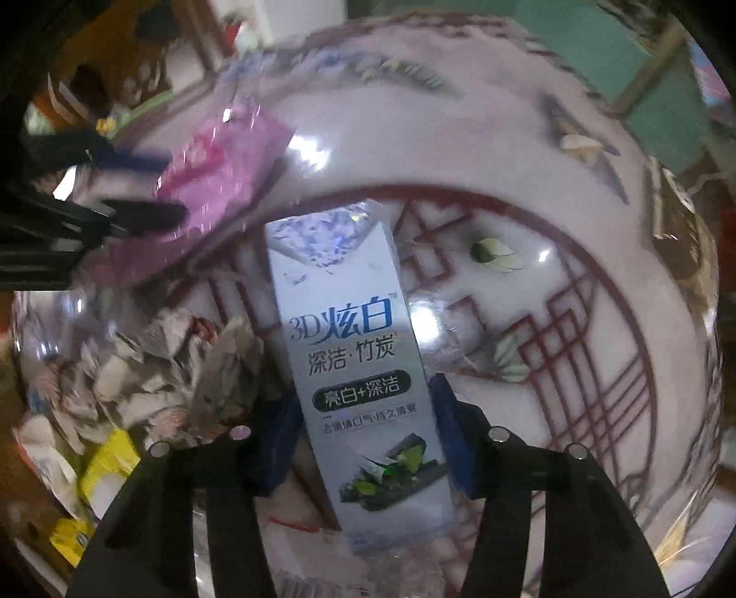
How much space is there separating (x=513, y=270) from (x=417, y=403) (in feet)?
0.291

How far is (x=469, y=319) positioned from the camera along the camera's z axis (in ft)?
0.435

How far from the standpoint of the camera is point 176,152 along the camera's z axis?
0.157 m

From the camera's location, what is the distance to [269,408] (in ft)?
0.311

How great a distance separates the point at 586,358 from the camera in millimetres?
127

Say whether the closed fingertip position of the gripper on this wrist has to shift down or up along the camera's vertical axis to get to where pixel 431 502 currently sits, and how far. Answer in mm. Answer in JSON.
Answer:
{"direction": "down", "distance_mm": 42}

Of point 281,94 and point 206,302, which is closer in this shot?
point 206,302

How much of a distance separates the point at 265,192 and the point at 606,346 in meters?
0.227

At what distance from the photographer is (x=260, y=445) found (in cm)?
7.6

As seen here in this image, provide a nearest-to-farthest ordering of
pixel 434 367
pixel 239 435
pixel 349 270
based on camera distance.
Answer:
pixel 239 435
pixel 349 270
pixel 434 367

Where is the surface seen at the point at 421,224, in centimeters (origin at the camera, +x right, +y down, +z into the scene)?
(2.7, -4.5, 14.1)

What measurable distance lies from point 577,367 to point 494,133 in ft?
0.524

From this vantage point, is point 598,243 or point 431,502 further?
point 598,243

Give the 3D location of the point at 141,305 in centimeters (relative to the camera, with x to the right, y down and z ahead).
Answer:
(-14.4, -0.3, 13.7)

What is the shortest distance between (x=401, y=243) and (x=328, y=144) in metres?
0.081

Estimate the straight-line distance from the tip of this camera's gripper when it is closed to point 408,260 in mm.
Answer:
65

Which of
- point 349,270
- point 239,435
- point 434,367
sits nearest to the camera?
point 239,435

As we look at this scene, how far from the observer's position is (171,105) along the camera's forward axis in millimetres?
170

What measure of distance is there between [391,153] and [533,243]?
0.321ft

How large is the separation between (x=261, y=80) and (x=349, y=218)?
7.32 inches

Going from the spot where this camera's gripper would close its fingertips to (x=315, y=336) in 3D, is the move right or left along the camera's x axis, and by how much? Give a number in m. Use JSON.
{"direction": "left", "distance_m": 0.021}

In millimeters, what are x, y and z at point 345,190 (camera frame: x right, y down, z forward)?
(-13, -65, 145)

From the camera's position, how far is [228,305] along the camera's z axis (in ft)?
0.445

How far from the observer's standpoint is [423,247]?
5.47 inches

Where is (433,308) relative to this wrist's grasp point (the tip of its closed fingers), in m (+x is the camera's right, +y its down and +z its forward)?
(0.030, -0.037, 0.005)

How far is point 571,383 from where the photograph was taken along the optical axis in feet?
0.412

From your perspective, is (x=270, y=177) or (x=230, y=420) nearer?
(x=230, y=420)
